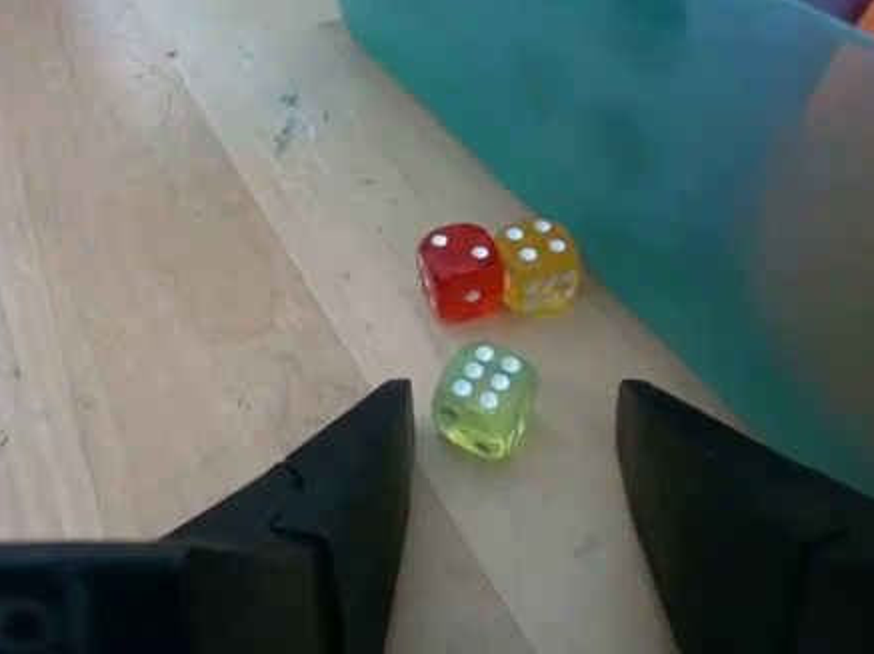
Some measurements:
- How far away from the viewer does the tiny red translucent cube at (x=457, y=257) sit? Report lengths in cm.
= 12.9
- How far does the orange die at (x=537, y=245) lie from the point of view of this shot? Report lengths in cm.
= 13.0
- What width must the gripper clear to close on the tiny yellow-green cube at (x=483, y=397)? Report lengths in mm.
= 17
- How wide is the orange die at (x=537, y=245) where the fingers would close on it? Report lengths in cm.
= 1.4
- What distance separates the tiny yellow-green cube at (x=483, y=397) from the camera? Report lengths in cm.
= 10.8
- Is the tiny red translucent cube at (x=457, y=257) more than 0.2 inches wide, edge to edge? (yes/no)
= yes
